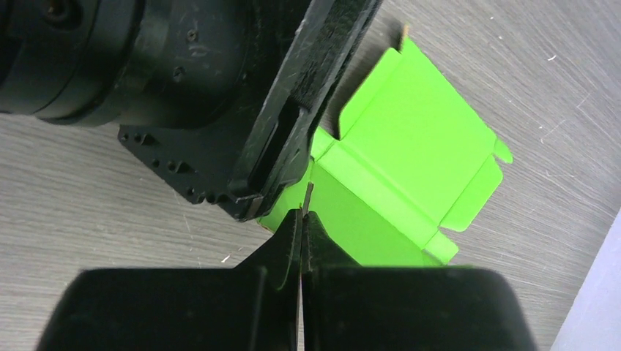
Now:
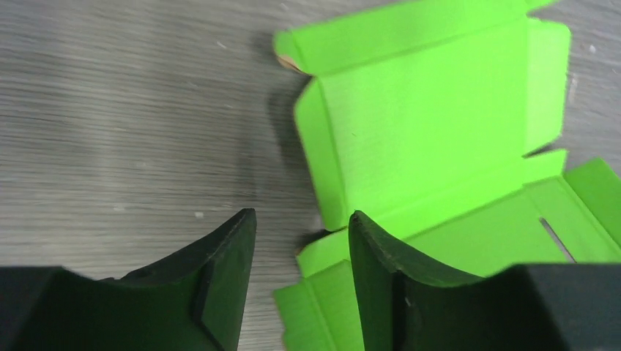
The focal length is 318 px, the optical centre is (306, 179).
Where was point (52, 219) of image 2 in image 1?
hidden
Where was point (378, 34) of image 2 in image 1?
[383, 96]
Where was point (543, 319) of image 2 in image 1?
on the gripper
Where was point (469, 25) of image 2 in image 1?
[431, 105]
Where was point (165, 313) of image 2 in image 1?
on the gripper
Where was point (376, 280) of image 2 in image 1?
on the gripper
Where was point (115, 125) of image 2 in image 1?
hidden
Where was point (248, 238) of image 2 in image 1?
on the gripper
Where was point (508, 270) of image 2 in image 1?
on the gripper
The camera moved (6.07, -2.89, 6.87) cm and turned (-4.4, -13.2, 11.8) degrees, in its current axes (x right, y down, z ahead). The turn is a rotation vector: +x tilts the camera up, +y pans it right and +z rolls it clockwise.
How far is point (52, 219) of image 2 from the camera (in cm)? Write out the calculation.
Same point in image 1: hidden, so can't triangulate
Depth by eye ≈ 13.5 cm
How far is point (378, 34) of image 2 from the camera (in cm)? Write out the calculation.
Same point in image 1: (383, 96)
Lens distortion: small
Without the rotation = (383, 96) rotated by (4.4, 13.2, -11.8) degrees = (445, 37)
Shift in x = 445 − 378 = 67 px
Pixels from centre = 445 − 306 = 139 px
Depth = (focal length × move right − pixels from centre × move ahead) ÷ shift = (318 × 6.07 − 139 × 6.87) ÷ 67 = (1930.26 − 954.93) ÷ 67 = 975.33 ÷ 67 = 14.6 cm
